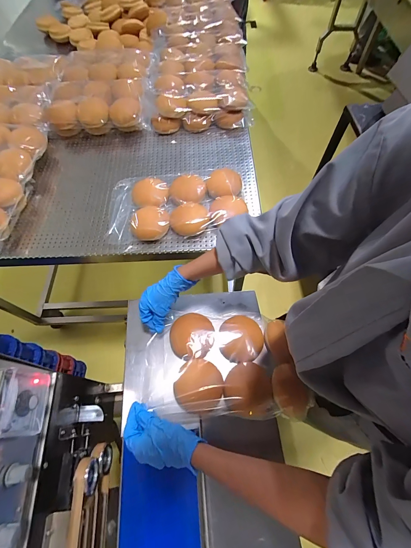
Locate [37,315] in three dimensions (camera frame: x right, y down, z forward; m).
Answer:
(-0.829, 0.204, 1.262)

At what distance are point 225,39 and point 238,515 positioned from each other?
136.3 centimetres

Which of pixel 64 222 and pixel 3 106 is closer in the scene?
pixel 64 222

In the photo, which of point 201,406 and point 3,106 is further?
point 3,106

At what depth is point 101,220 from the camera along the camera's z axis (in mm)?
683

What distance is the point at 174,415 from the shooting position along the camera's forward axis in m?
0.457

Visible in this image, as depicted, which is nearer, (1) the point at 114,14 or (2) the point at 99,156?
(2) the point at 99,156

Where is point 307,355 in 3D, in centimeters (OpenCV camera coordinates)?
(12.1, 9.7, 30.3)

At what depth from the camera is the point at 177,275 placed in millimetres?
489

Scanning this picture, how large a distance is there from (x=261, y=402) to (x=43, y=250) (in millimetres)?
608

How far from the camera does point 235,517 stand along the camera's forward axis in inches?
17.14

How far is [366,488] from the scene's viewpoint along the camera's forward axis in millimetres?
245

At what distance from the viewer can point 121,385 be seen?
621 mm

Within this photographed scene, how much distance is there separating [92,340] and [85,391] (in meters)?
0.924

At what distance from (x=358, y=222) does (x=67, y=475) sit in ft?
1.840

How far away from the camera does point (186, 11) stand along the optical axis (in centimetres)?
104.8

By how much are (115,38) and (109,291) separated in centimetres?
109.9

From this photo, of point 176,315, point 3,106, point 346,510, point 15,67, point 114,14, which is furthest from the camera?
point 114,14

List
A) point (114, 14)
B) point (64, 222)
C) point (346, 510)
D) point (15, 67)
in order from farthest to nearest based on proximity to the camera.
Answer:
point (114, 14) > point (15, 67) > point (64, 222) > point (346, 510)

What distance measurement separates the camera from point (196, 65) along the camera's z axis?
0.847 m

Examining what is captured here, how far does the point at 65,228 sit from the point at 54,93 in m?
0.504

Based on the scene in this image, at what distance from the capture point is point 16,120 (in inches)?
30.98

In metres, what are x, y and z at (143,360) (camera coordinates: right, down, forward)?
(-0.133, 0.187, 0.555)
